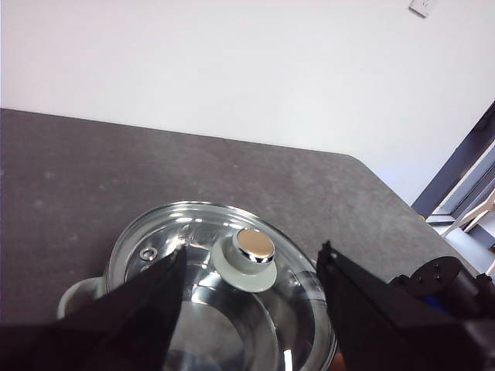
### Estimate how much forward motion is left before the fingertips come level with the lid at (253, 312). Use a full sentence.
Moving straight along its axis, the tool tip reaches the level of the lid at (253, 312) after 26.8 centimeters.

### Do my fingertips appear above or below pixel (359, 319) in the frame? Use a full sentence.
In the frame, the fingertips are above pixel (359, 319).

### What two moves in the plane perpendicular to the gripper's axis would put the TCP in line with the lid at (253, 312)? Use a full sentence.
The sideways and vertical offset from the gripper's axis to the lid at (253, 312) is 0.1 centimeters left and 24.6 centimeters down.

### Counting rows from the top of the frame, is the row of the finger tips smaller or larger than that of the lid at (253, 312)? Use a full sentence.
The row number is smaller for the finger tips.

